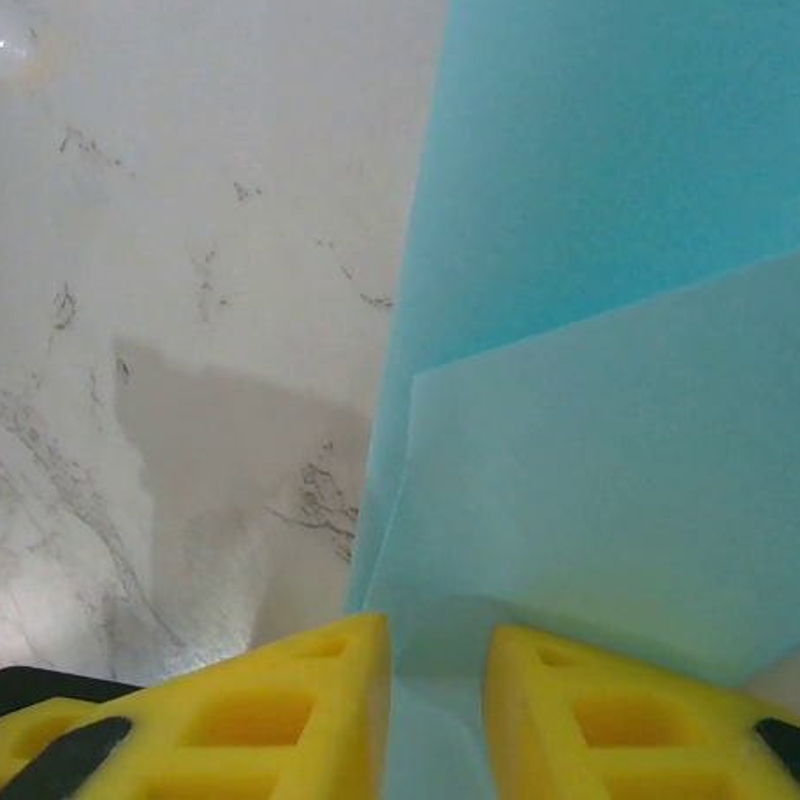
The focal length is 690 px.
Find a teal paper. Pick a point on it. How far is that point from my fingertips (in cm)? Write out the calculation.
Where the fingertips would meet: pixel (448, 650), depth ≈ 9.3 cm
Teal paper: pixel (681, 479), depth ≈ 6.9 cm
Ahead = object depth − fingertip depth = 6.9 − 9.3 = -2.4 cm
Right of the fingertips ≈ 2.3 cm
Down from the fingertips ≈ -2.7 cm
Total distance = √(ahead² + right² + down²) = √((-2.4)² + 2.3² + (-2.7)²) = 4.3 cm
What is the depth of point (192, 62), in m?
0.11
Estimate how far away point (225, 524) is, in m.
0.13
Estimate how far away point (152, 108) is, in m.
0.12
